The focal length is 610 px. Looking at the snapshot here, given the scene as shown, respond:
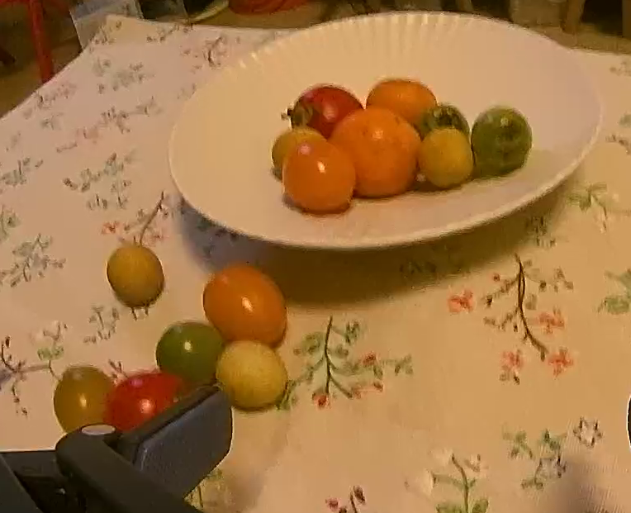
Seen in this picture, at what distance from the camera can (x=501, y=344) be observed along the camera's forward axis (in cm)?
22.0

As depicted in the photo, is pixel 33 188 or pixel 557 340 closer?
pixel 557 340

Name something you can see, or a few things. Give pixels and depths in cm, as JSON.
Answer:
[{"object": "orange fruit", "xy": [245, 304], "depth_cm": 23.6}, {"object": "white plate", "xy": [237, 182], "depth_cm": 28.5}]

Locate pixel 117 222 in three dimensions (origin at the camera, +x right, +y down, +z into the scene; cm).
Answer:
(-11.2, -1.8, 33.4)

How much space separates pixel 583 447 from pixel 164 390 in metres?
0.142

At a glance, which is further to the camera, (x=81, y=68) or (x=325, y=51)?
(x=81, y=68)

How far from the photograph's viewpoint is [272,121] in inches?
13.20

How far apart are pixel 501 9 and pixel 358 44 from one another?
3.295 ft

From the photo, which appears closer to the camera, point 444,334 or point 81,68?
point 444,334

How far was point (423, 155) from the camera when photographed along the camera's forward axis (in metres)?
0.267

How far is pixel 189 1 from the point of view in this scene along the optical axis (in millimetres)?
1458

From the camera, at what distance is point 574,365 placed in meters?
0.205

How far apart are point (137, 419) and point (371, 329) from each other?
96 mm

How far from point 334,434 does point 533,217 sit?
0.442 feet

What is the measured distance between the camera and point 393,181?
27.4 centimetres

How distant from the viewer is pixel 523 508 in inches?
6.76

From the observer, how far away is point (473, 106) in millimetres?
320

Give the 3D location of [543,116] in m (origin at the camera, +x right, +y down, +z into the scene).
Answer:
(0.110, -0.069, 0.281)
